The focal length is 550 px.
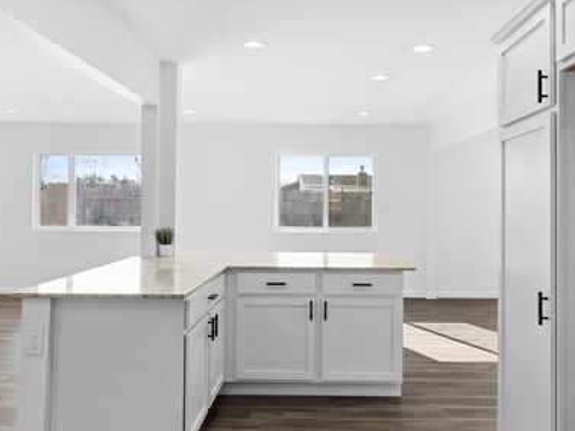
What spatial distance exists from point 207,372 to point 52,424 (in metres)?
0.84

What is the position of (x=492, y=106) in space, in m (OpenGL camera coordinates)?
(1.96, 1.03, -5.10)

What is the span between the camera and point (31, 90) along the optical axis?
19.6 feet

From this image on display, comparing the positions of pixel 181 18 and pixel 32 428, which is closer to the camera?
pixel 32 428

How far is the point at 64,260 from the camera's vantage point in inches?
319

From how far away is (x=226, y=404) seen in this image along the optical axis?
3.63 meters

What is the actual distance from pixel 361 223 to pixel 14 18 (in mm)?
6066

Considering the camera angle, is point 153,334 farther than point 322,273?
No

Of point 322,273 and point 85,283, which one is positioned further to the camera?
point 322,273

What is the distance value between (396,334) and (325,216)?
442cm

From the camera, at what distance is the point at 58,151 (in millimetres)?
8133

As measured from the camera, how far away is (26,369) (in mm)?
2541

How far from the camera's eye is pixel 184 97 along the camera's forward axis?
6150mm

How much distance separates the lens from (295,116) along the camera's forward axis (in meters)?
7.22

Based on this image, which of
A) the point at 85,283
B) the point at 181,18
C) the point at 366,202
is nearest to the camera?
the point at 85,283

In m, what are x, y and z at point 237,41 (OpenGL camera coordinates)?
(-0.36, 1.28, -4.03)

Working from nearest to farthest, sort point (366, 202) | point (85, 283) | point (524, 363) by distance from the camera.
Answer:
point (524, 363) < point (85, 283) < point (366, 202)

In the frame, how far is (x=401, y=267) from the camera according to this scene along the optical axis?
3.64 meters

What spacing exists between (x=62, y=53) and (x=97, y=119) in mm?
4938

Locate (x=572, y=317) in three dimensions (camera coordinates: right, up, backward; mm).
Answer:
(1085, -389, -2023)

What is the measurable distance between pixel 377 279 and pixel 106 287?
177 cm

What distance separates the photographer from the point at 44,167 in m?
8.19

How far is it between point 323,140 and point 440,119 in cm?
173
